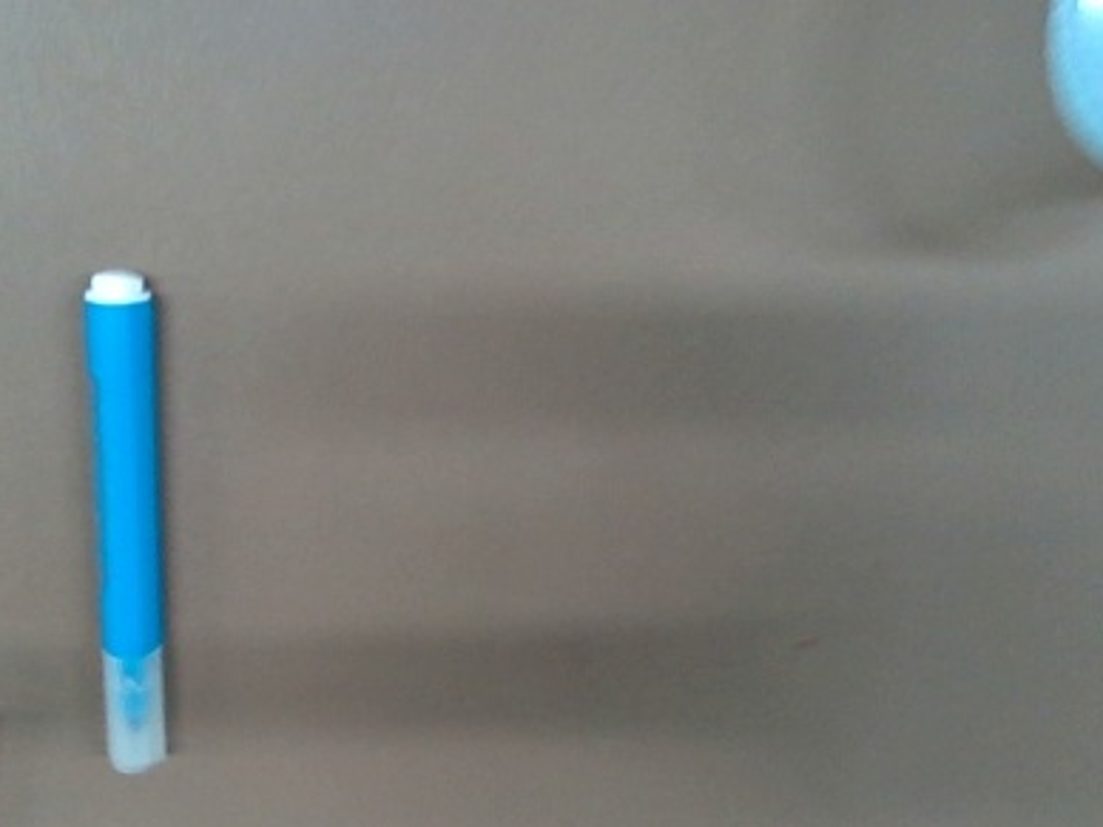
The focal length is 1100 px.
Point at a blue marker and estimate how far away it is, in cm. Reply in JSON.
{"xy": [120, 305], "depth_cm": 25.8}
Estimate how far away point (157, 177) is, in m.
0.260
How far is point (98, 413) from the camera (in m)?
0.268
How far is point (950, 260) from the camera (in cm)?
27.6
